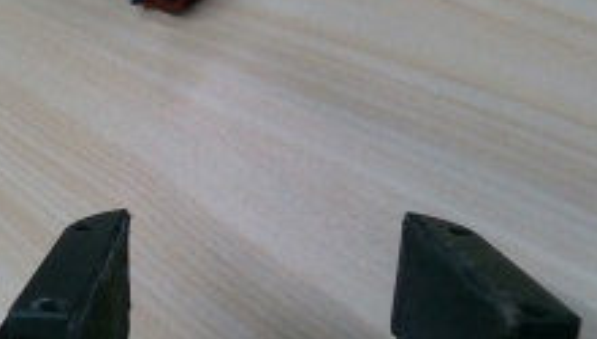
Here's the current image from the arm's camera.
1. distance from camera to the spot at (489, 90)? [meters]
It's roughly 0.158 m from the lens.
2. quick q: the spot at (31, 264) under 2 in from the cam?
No
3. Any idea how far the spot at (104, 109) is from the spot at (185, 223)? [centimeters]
Just about 4.8 cm.
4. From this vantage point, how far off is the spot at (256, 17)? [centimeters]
I'd estimate 18.1 cm.
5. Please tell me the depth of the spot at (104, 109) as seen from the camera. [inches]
The depth is 6.8 in.
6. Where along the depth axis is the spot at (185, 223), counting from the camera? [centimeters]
Depth: 15.0 cm.
